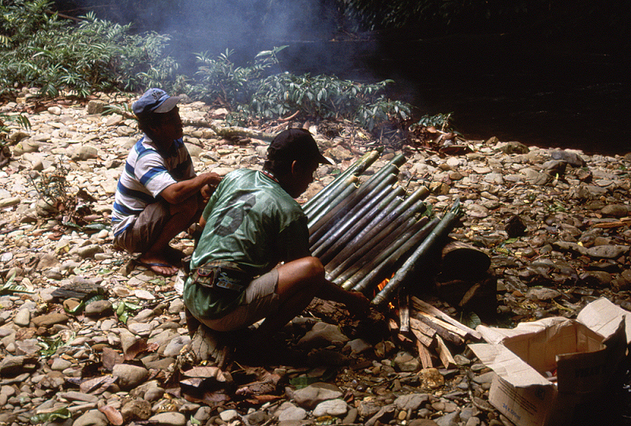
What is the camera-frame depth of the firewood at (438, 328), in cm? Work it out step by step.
Edge pixels: (415, 315), (464, 341)
Physical size parallel to the image plane ≈ 31.6 cm
Apparent size = √((464 − 415)² + (341 − 315)²) = 55 px
Focal length ≈ 440 px
Distance = focal length × physical size ÷ apparent size = 440 × 31.6 ÷ 55 = 252.8 cm
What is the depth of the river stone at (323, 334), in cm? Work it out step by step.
Edge pixels: (297, 343), (349, 340)
Physical size parallel to the image plane ≈ 31.2 cm
Apparent size = √((349 − 297)² + (343 − 340)²) = 52 px
Distance = focal length × physical size ÷ apparent size = 440 × 31.2 ÷ 52 = 264.0 cm
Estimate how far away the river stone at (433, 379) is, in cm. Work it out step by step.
Edge pixels: (419, 378), (444, 378)
Physical size parallel to the image plane ≈ 12.8 cm
Apparent size = 444 − 419 = 25 px
Distance = focal length × physical size ÷ apparent size = 440 × 12.8 ÷ 25 = 225.3 cm
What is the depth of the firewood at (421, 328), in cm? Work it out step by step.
Edge pixels: (409, 321), (435, 334)
Physical size parallel to the image plane ≈ 16.5 cm
Apparent size = √((435 − 409)² + (334 − 321)²) = 29 px
Distance = focal length × physical size ÷ apparent size = 440 × 16.5 ÷ 29 = 250.3 cm
